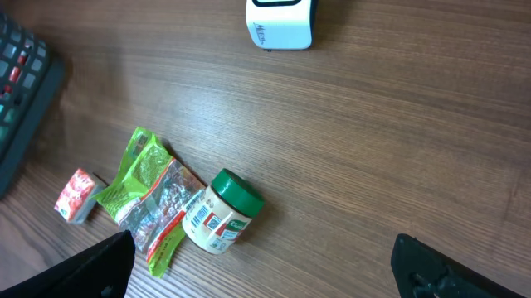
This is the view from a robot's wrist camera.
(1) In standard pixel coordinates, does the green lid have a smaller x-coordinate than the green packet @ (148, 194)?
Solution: no
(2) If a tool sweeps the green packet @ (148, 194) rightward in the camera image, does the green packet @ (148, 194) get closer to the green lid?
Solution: yes
